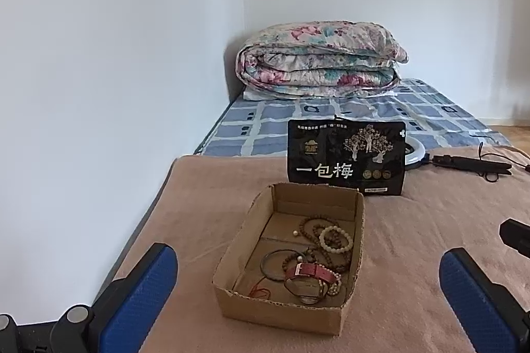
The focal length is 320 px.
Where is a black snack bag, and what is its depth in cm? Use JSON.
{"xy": [351, 154], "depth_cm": 62.5}
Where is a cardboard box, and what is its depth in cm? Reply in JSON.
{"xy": [276, 212], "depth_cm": 58.2}
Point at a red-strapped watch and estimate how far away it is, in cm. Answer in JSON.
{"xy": [317, 270], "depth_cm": 37.2}
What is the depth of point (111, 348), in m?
0.065
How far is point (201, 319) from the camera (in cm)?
36.5
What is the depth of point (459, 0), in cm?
161.4
